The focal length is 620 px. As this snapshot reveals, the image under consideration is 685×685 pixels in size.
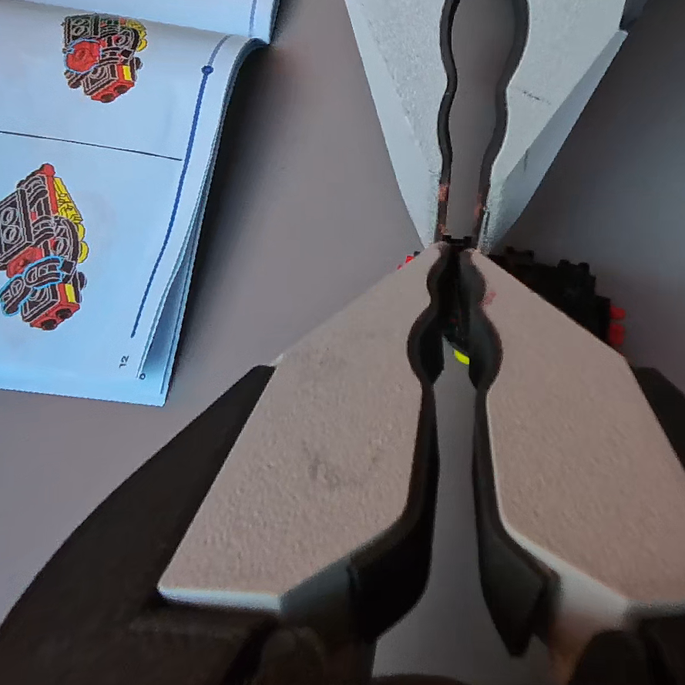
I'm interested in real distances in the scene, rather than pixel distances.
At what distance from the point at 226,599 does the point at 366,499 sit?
18mm

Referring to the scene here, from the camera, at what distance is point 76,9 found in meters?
0.206

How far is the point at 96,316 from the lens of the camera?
6.96 inches

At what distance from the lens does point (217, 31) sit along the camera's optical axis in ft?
0.723

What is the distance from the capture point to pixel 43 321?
0.583ft

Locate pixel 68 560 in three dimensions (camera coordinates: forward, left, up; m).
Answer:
(0.076, 0.028, -0.024)

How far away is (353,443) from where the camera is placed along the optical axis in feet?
0.277

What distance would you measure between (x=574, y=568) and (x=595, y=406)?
27mm

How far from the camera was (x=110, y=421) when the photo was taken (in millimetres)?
174

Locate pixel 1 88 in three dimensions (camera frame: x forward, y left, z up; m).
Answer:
(0.189, 0.091, 0.071)

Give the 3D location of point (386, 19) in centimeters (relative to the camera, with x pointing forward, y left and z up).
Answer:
(13.5, -1.1, 7.2)

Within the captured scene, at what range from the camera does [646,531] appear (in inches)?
2.63

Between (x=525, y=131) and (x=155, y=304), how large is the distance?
103 mm

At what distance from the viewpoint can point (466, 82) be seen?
20.9 centimetres

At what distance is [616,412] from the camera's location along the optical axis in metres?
0.082
